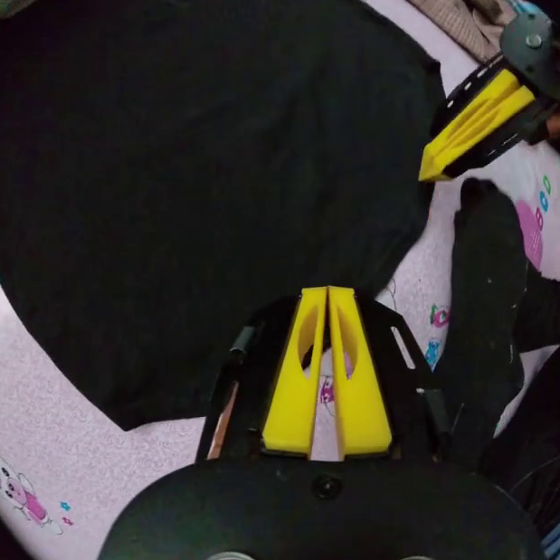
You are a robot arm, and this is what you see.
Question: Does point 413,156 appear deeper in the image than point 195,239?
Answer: Yes.

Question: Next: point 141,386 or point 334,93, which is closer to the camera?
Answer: Point 141,386 is nearer.

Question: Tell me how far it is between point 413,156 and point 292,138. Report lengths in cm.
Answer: Roughly 12.0 centimetres.

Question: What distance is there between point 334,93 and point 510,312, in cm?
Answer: About 25.0 centimetres apart.

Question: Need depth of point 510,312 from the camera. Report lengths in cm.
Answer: Around 16.0 centimetres.

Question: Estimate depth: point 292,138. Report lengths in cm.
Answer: Roughly 18.5 centimetres from the viewpoint.

